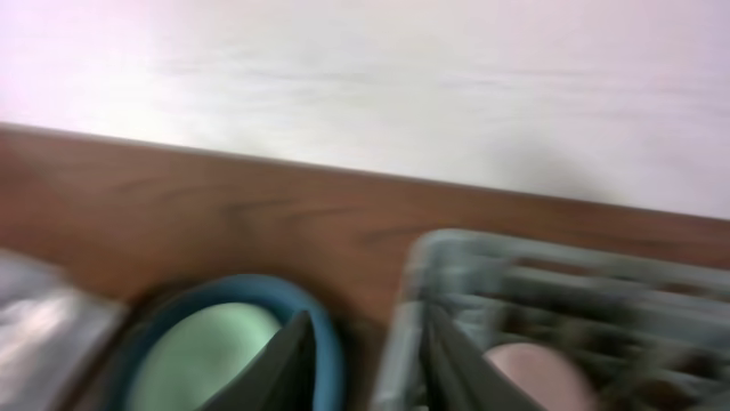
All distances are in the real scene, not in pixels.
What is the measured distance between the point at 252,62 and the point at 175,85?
0.15 m

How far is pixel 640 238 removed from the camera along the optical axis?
1.243 feet

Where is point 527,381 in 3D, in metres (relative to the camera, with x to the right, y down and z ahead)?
(0.091, 0.098, 0.202)

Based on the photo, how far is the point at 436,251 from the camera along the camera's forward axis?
305 millimetres

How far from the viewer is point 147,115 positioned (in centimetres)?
59.1

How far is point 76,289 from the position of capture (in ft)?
1.47

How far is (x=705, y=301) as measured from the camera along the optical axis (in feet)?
0.86

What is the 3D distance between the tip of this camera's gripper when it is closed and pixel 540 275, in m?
0.25

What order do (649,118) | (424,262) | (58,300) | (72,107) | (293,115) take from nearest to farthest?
1. (424,262)
2. (649,118)
3. (58,300)
4. (293,115)
5. (72,107)

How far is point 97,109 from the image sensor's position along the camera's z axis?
2.053 ft

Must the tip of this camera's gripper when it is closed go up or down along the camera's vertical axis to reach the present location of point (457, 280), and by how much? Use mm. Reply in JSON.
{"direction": "down", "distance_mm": 33}

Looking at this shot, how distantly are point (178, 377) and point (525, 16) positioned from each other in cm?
42.8

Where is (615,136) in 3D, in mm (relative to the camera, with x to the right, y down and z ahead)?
(243, -65, 352)

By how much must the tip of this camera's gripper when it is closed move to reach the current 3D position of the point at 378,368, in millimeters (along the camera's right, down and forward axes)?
(15, 113, 238)

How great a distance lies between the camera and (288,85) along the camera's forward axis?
0.45 meters

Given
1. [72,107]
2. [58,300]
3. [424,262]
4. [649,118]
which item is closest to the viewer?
[424,262]

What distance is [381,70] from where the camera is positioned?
388mm

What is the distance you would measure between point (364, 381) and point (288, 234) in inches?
7.82

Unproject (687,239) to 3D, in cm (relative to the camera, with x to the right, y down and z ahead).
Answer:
(32.9, 3.6, 37.0)

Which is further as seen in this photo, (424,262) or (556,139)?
(556,139)

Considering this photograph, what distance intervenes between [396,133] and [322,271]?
183mm

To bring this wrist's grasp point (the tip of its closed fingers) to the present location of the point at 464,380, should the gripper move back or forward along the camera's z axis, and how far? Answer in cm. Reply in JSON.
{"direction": "back", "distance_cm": 3.5}

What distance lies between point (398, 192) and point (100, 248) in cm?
40.3

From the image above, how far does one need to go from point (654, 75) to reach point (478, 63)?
142 mm

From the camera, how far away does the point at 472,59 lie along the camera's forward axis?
1.134 feet

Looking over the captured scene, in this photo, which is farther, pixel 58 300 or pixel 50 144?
pixel 50 144

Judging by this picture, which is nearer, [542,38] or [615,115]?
[542,38]
